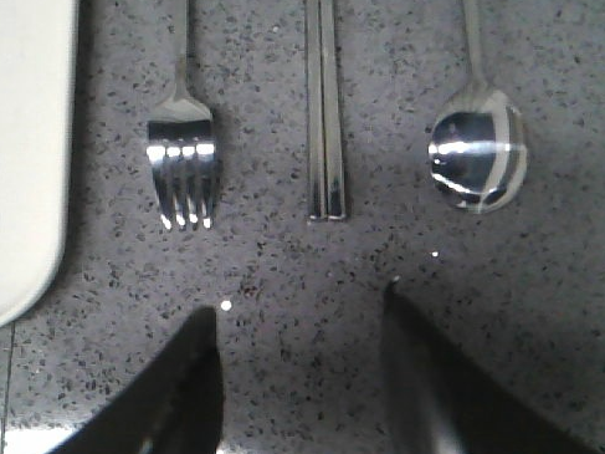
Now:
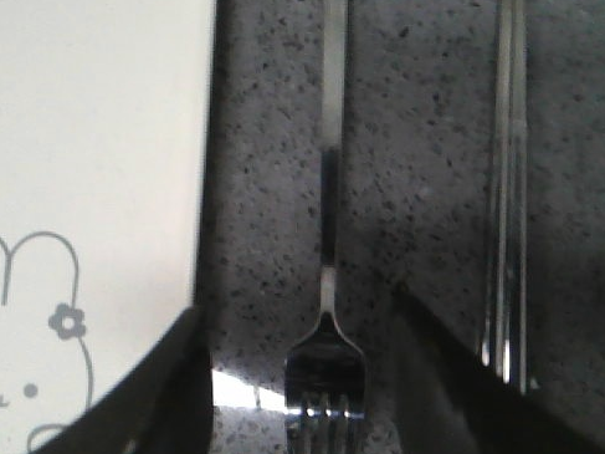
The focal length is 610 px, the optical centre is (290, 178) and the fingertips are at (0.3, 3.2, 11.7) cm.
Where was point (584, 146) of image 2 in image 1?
out of view
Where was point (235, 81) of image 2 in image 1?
out of view
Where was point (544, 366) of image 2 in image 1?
[357, 121]
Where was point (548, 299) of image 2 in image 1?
[357, 74]
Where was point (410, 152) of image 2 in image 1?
out of view
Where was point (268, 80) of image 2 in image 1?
out of view
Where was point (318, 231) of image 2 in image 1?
[177, 43]
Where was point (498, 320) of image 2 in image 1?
[318, 87]
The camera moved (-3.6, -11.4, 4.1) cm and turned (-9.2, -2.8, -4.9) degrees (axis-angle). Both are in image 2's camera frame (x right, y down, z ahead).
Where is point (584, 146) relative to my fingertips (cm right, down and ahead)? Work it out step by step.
In image 1: out of view, so can't triangulate
Depth ≈ 19.5 cm
Right of the camera = (x - centre x) × depth / focal length = (584 - 290) × 19.5 / 610 = 9.4 cm
Down from the camera = (y - centre y) × depth / focal length = (146 - 178) × 19.5 / 610 = -1.0 cm
Offset = (right, down, depth) - fingertips = (9.4, -1.0, 19.5) - (0.3, 3.2, 11.7) = (9.1, -4.2, 7.8) cm
Between the fingers? no
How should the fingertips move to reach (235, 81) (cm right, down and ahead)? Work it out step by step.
In image 1: out of view, so can't triangulate
Depth ≈ 20.2 cm
Right of the camera = (x - centre x) × depth / focal length = (235 - 290) × 20.2 / 610 = -1.8 cm
Down from the camera = (y - centre y) × depth / focal length = (81 - 178) × 20.2 / 610 = -3.2 cm
Offset = (right, down, depth) - fingertips = (-1.8, -3.2, 20.2) - (0.3, 3.2, 11.7) = (-2.1, -6.4, 8.5) cm
Between the fingers? no
